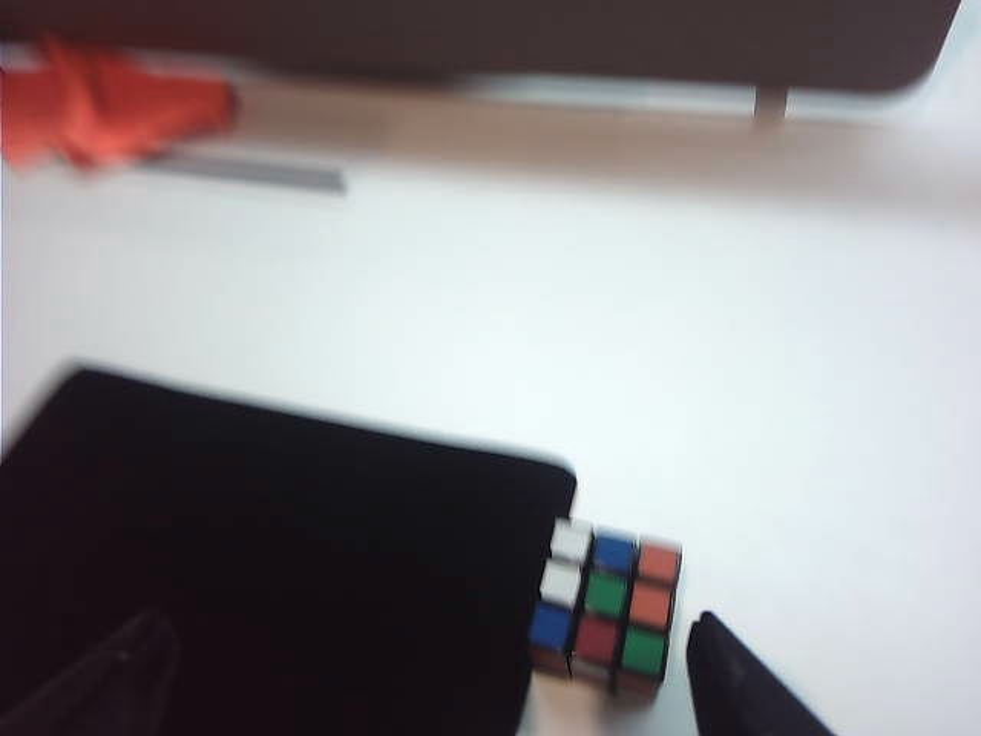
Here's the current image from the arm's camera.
cube position in the image: (609, 606)
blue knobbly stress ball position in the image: Not in frame
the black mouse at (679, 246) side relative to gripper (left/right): Not in frame
